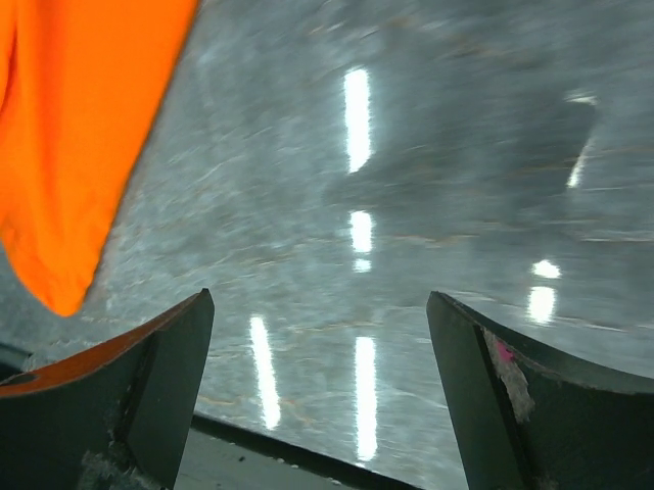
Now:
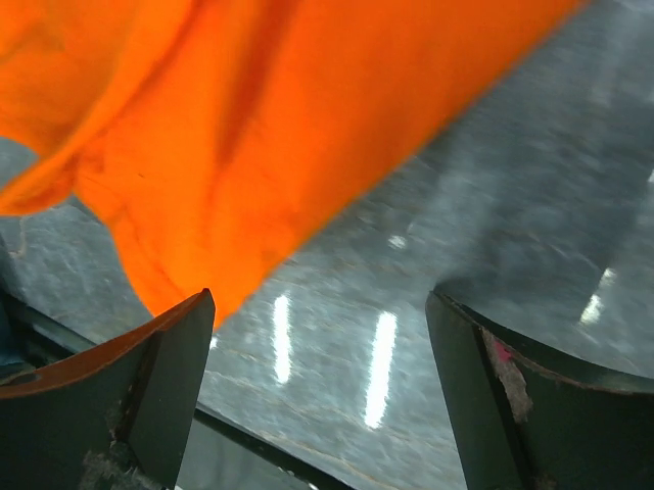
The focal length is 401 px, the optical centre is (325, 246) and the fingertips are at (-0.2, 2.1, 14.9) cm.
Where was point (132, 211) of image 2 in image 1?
[11, 218]
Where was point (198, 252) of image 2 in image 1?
[53, 239]
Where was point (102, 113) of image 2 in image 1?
out of view
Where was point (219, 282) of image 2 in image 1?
[73, 260]
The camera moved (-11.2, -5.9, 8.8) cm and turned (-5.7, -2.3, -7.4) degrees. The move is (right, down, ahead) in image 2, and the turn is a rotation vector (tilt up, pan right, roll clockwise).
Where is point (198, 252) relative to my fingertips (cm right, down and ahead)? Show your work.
Same point in image 1: (53, 239)
Lens distortion: small
Without the rotation = (53, 239) rotated by (5.7, 2.3, 7.4) degrees = (79, 166)
Disparity in x = 79 - 198 = -119 px
Pixels from centre = 79 - 325 = -246 px
Depth = (focal length · move right - pixels from centre · move ahead) / disparity = (401 · (-11.2) - (-246) · 8.8) / (-119) = (-4491.2 - (-2164.8)) / (-119) = -2326.4 / (-119) = 19.5 cm
Right of the camera = (x - centre x) · depth / focal length = (198 - 325) · 19.5 / 401 = -6.2 cm
Down from the camera = (y - centre y) · depth / focal length = (252 - 246) · 19.5 / 401 = 0.3 cm
Offset = (right, down, depth) - fingertips = (-6.2, 0.3, 19.5) - (-0.2, 2.1, 14.9) = (-6.0, -1.8, 4.6) cm
If I closed now, would that point be between the fingertips? no
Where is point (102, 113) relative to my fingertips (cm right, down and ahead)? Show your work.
Same point in image 1: out of view, so can't triangulate
Depth ≈ 17.1 cm
Right of the camera = (x - centre x) · depth / focal length = (102 - 325) · 17.1 / 401 = -9.5 cm
Down from the camera = (y - centre y) · depth / focal length = (113 - 246) · 17.1 / 401 = -5.7 cm
Offset = (right, down, depth) - fingertips = (-9.5, -5.7, 17.1) - (-0.2, 2.1, 14.9) = (-9.3, -7.8, 2.2) cm
If I closed now, would that point be between the fingertips? no
